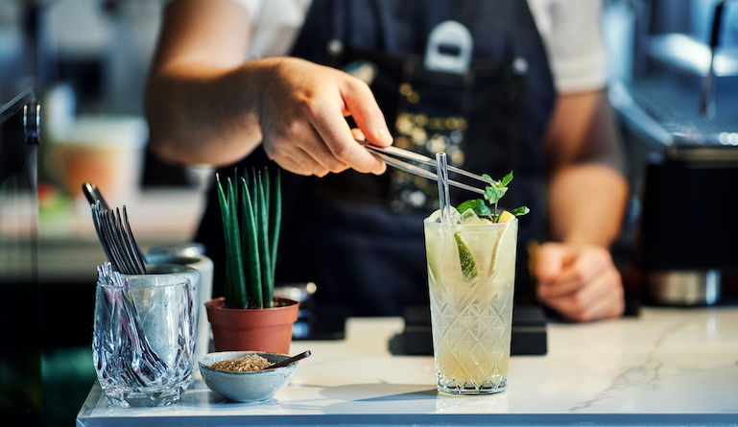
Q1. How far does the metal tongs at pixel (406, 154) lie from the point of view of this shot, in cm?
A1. 94.4cm

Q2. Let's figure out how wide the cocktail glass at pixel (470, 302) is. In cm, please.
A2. 6.6cm

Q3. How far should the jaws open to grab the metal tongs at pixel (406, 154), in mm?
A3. 17mm

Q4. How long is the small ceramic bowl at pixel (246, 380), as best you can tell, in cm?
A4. 7.4cm

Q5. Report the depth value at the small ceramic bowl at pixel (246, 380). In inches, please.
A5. 36.1in

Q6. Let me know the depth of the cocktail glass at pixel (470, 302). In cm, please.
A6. 94.8cm

